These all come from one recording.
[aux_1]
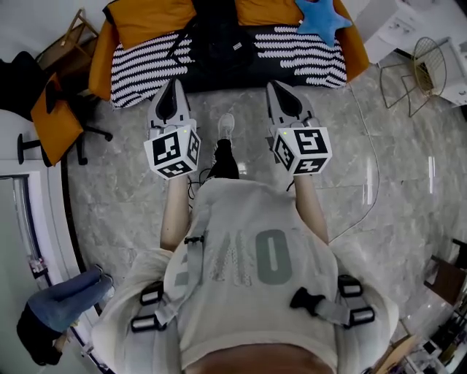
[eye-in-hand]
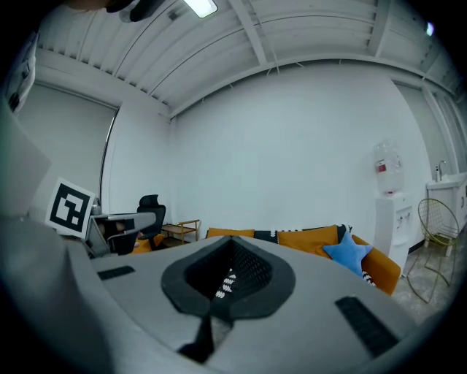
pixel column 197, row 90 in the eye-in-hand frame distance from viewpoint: 1.53 m
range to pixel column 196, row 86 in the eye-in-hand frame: 1.45 m
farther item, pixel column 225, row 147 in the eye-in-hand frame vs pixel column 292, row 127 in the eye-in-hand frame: Pixel column 225, row 147 in the eye-in-hand frame
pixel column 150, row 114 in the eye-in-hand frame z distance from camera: 1.51 m
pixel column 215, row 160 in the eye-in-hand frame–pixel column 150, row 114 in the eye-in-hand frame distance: 1.57 m
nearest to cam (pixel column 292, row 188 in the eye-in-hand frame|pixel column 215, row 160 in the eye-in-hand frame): Pixel column 292, row 188 in the eye-in-hand frame
